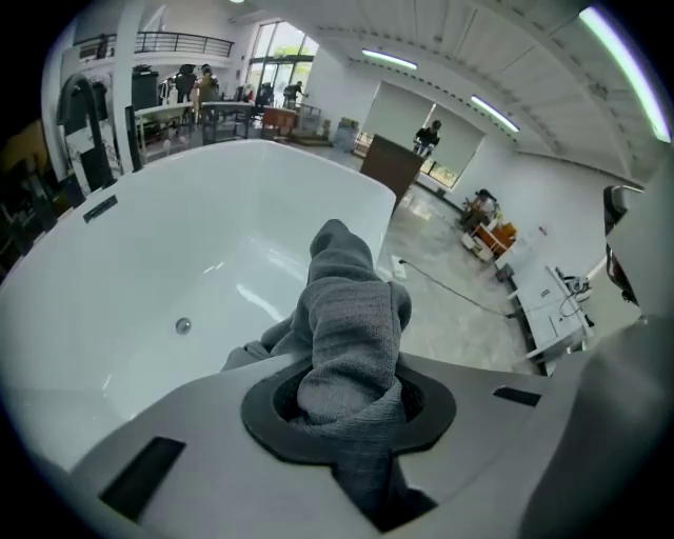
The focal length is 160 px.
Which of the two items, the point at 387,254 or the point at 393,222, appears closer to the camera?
the point at 387,254

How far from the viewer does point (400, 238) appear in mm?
1577

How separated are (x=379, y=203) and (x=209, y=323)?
2.663 ft

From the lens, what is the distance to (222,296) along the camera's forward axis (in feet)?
1.853

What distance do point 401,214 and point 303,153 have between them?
1775mm

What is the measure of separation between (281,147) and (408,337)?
1.184 metres

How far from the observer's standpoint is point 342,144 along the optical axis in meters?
4.081

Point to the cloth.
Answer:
[352,315]

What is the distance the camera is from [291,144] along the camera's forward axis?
297.6 cm

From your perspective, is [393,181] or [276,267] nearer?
[276,267]

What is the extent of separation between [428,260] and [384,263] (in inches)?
23.09

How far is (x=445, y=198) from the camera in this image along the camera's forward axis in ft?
14.077

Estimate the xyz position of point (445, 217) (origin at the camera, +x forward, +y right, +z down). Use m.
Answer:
(2.990, 2.196, -1.103)

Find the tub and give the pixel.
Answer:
(158, 254)

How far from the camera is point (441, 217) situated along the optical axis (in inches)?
111.13

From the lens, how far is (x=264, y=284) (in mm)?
669

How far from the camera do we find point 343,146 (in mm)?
4117

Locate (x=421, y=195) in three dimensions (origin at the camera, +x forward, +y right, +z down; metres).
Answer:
(3.493, 1.924, -1.813)

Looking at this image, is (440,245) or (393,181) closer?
(393,181)
